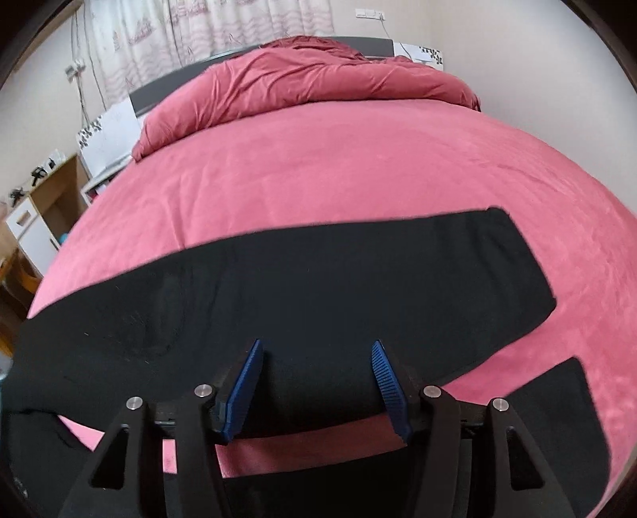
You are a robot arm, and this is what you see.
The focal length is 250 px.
farther object (the surface at (219, 150) | the pillows located at (303, 84))	The pillows located at (303, 84)
farther object (the surface at (322, 79) | the surface at (260, 287))	The surface at (322, 79)
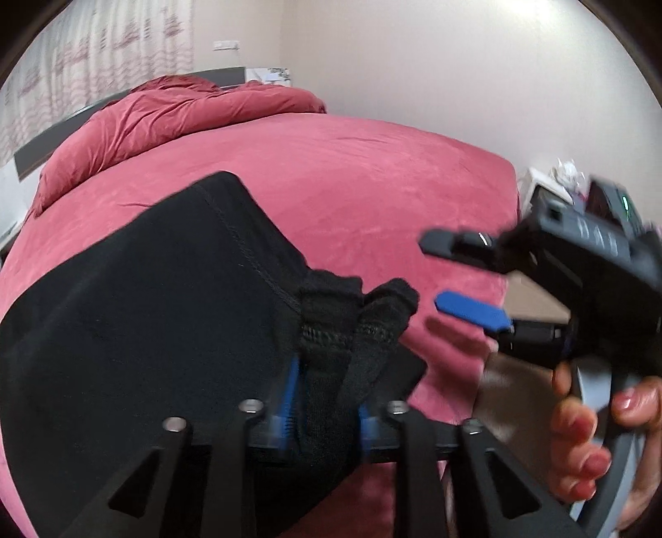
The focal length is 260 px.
farther object (the surface at (474, 253) | the crumpled red duvet located at (166, 116))	The crumpled red duvet located at (166, 116)
farther object (the surface at (183, 125) | the surface at (284, 116))	The surface at (284, 116)
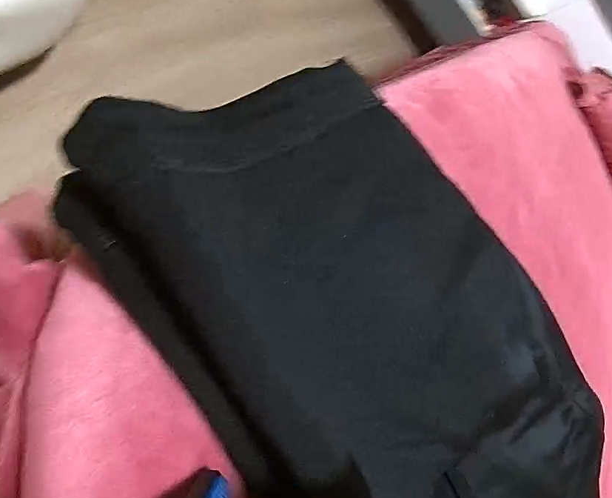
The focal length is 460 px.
farther object (the blanket located at (104, 431) | the surface at (500, 155))	The surface at (500, 155)
farther object (the surface at (111, 482) | the surface at (476, 121))	The surface at (476, 121)
